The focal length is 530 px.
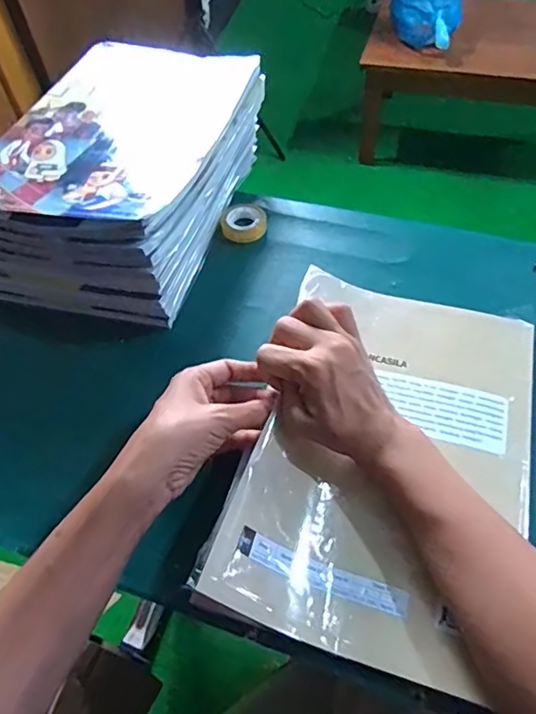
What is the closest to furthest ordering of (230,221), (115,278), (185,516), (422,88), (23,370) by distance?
(185,516) < (115,278) < (23,370) < (230,221) < (422,88)

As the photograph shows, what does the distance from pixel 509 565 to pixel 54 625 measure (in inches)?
10.61

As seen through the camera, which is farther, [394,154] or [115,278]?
[394,154]

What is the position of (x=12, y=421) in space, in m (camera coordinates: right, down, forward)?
(-0.234, 0.058, 0.493)

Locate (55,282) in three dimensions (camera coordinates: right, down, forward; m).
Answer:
(-0.199, -0.070, 0.497)

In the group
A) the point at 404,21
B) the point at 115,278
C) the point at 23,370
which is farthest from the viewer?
the point at 404,21

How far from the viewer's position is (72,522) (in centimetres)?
33.0

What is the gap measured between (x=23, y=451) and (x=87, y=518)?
0.195 metres

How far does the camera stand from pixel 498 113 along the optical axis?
166.5 centimetres

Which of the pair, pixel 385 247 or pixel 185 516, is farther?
pixel 385 247

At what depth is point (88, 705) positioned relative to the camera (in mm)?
700

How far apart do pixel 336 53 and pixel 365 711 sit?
2.101m

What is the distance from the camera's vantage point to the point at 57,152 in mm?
505

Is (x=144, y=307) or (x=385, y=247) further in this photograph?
(x=385, y=247)

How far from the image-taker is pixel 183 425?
34.4cm

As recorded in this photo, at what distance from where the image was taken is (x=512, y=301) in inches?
19.27

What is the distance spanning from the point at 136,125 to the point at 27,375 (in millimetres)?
269

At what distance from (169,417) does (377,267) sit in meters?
0.278

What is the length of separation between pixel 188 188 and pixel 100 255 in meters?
0.098

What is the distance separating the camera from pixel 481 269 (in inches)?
20.02

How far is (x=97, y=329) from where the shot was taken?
0.530 meters

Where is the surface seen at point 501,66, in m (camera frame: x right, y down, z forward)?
(0.638, -0.794, 1.407)

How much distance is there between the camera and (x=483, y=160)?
1.774 meters
